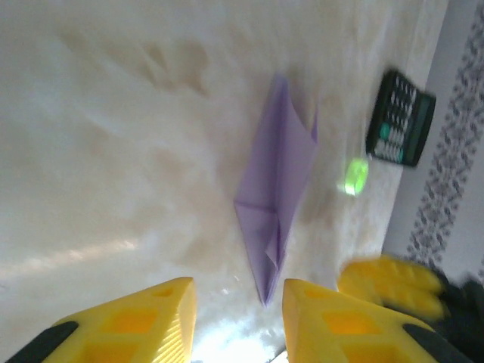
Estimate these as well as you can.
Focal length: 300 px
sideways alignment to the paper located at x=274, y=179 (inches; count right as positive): 1.2
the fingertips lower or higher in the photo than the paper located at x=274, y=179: lower
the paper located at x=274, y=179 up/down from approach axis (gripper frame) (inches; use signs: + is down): 1.3
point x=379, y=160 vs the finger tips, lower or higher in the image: higher
